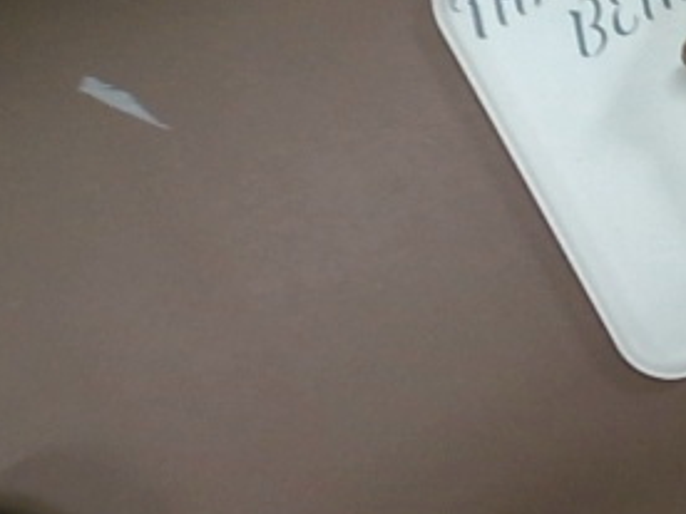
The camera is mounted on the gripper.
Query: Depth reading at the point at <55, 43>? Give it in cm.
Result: Roughly 56.7 cm
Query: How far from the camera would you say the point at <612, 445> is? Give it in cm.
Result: Roughly 52.3 cm
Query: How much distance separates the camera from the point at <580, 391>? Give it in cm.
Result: Roughly 52.6 cm
